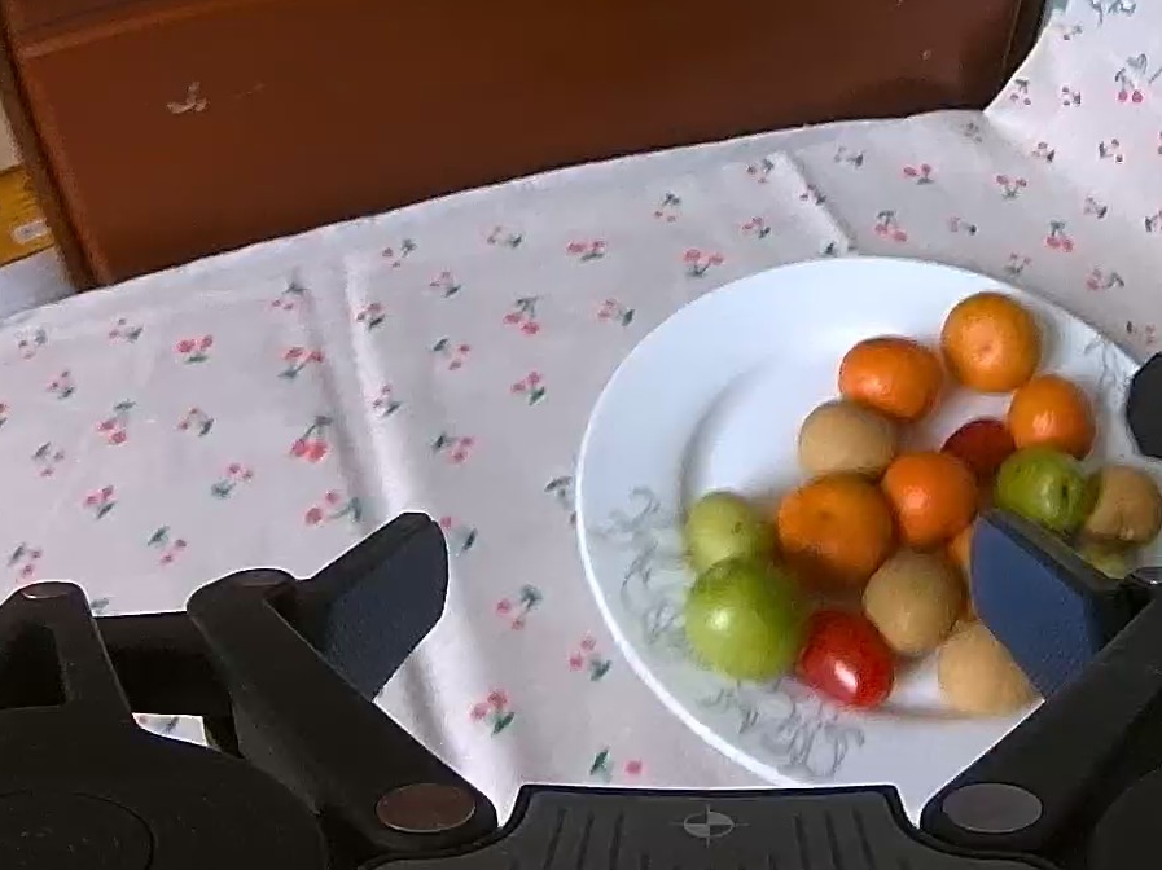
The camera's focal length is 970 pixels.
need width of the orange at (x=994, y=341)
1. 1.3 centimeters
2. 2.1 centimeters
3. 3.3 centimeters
3. 3.3 centimeters
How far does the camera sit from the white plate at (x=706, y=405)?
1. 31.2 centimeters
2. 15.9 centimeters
1. 31.2 centimeters
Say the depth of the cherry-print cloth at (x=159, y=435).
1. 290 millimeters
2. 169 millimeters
1. 290 millimeters
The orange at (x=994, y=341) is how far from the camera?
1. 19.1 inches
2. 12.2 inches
2. 12.2 inches
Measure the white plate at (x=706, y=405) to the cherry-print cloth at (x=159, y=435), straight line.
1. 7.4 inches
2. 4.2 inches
1. 7.4 inches
